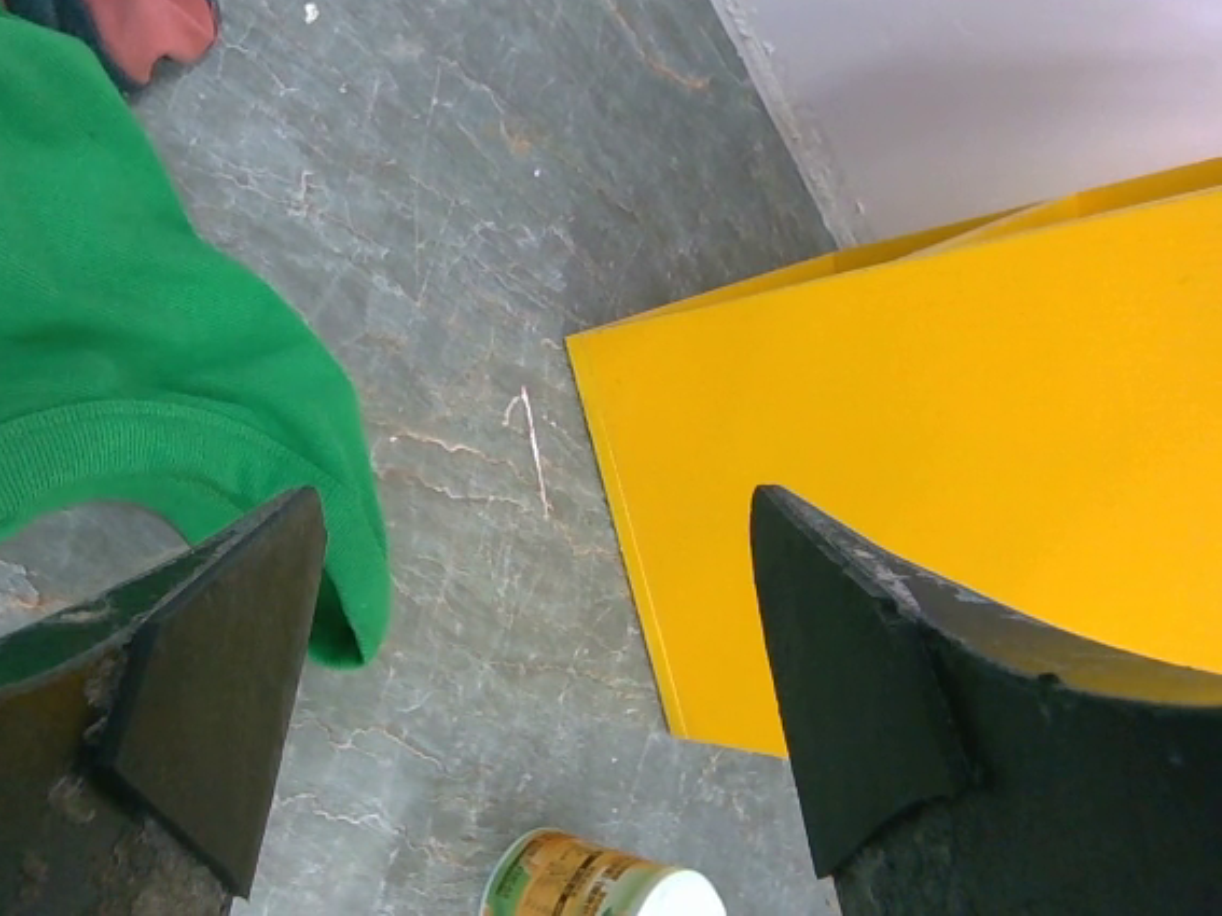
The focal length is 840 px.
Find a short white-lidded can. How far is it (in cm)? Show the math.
Location: (554, 873)
Opposite edges: (494, 872), (699, 872)
Size in pixels = 699 − 494 = 205 px
True size ≈ 9.4 cm
Distance from the camera = focal length × true size / size in pixels = 840 × 9.4 / 205 = 38.5 cm
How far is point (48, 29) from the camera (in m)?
0.249
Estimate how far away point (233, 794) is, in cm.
10.4
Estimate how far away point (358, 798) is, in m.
0.342
